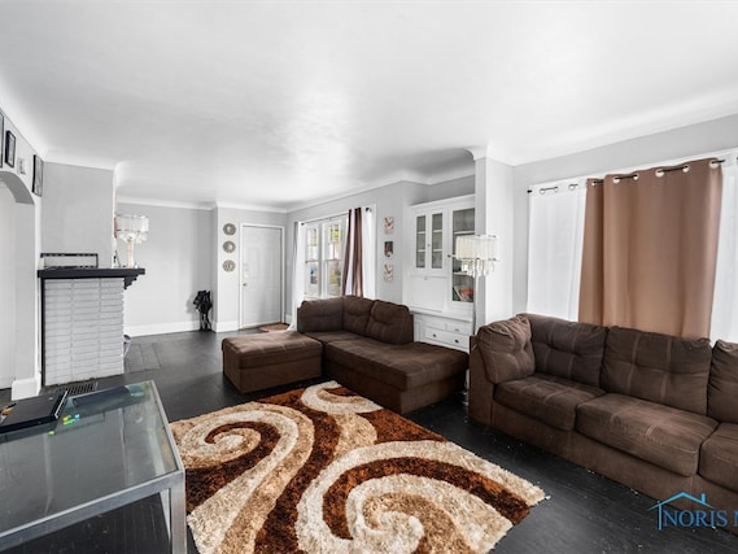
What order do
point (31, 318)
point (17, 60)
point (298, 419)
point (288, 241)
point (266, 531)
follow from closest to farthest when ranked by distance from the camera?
point (266, 531) < point (17, 60) < point (298, 419) < point (31, 318) < point (288, 241)

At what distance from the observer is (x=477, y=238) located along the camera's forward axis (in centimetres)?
328

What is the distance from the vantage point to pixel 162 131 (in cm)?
324

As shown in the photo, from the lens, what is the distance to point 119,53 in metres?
2.04

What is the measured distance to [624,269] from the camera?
2.89 m

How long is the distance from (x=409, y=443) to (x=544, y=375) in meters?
1.30

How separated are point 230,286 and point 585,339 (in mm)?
6143

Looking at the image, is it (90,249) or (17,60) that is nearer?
(17,60)

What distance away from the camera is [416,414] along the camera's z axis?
3.15 m

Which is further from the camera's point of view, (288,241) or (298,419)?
(288,241)

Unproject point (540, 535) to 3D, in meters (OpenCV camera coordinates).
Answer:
(0.85, 1.28, 1.75)

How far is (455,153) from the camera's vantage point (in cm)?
376

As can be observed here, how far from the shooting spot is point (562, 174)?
3.35 meters

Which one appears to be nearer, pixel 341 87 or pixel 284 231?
pixel 341 87

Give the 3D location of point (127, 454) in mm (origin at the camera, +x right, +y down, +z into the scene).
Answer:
(-1080, 798, 1645)

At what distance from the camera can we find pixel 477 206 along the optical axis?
3.54 metres

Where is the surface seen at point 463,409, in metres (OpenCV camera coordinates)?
(0.87, 1.21, 3.25)

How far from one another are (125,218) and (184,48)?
3423 millimetres

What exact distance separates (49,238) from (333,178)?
3.26 meters

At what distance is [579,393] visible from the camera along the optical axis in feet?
8.29

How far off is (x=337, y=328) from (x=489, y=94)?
3.36m

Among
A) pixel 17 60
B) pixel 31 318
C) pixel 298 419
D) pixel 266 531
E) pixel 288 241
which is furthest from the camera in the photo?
pixel 288 241

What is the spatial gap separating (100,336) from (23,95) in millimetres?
2708
